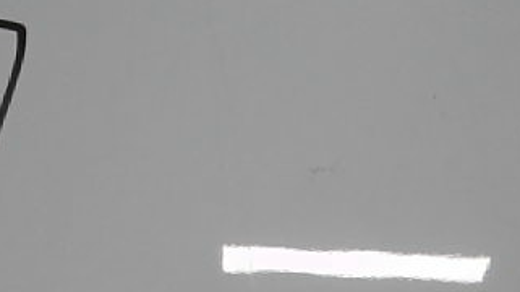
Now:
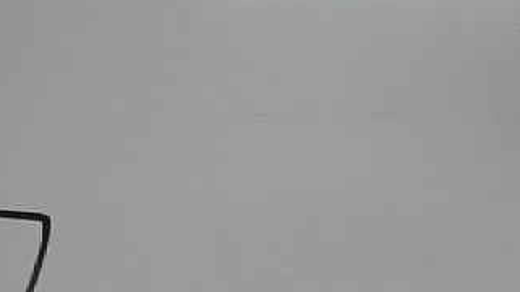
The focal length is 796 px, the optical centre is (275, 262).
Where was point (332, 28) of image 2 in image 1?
out of view
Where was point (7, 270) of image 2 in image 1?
out of view
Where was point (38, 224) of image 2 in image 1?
[12, 34]
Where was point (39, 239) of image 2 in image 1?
[14, 51]
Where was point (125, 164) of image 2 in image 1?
out of view
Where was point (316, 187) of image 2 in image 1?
[321, 12]
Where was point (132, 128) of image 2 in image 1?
out of view
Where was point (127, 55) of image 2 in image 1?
out of view
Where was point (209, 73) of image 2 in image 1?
out of view
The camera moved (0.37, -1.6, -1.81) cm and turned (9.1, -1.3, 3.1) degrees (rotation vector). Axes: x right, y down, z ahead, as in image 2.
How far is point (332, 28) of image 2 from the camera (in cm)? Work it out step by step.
Match in image 1: out of view, so can't triangulate
Depth: about 36.8 cm
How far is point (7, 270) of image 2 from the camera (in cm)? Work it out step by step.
Match in image 1: out of view, so can't triangulate
Depth: about 34.9 cm
